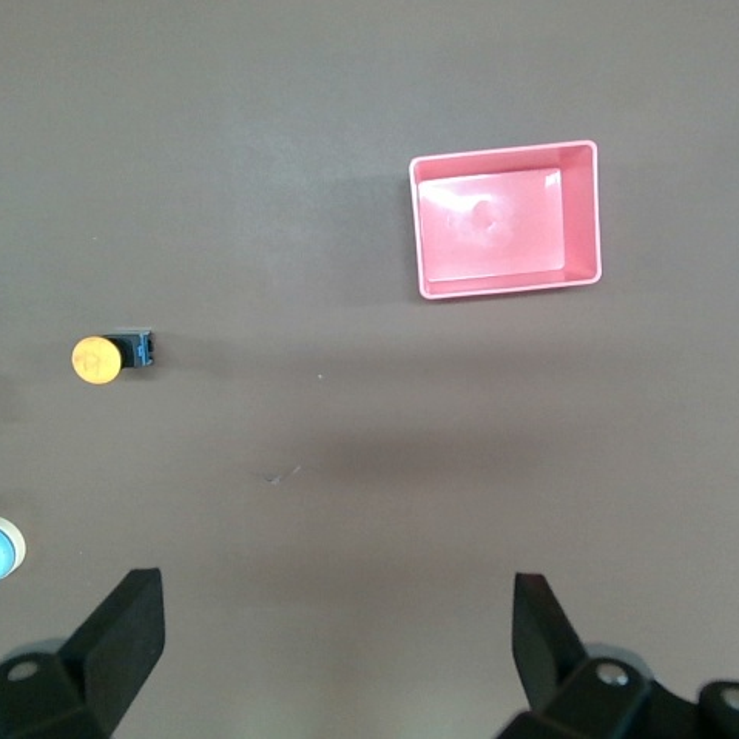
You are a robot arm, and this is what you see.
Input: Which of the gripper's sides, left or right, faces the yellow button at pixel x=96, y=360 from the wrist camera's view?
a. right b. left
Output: b
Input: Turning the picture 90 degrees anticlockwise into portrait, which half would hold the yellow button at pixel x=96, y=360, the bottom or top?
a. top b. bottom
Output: b
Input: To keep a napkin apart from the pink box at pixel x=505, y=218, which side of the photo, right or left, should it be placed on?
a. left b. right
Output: a
